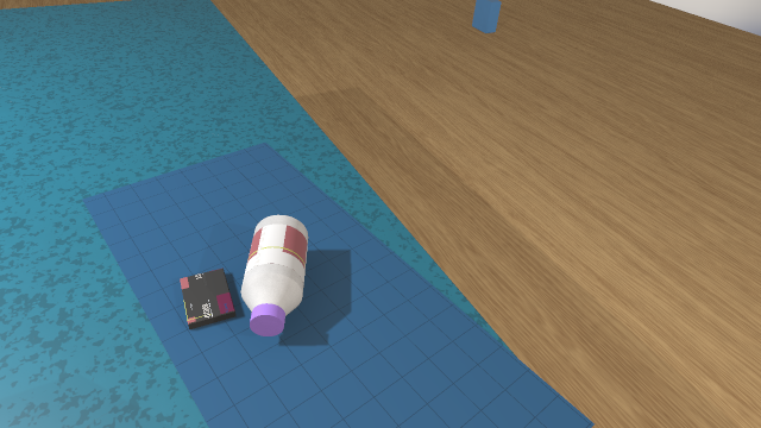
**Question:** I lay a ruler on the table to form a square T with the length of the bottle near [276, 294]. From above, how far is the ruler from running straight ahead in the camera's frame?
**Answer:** Approx. 87°.

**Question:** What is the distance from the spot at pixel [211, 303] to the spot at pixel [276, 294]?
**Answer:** Approx. 8.0 centimeters.

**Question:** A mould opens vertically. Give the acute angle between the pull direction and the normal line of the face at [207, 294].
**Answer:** Approx. 0°.

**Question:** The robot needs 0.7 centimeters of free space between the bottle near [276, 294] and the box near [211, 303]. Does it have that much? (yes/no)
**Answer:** Yes.

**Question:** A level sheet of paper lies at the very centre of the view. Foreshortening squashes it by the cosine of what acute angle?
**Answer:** Approx. 52°.

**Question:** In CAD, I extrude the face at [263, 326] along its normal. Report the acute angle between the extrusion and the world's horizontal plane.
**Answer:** Approx. 0°.

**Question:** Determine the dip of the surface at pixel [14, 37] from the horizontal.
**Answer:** Approx. 0°.

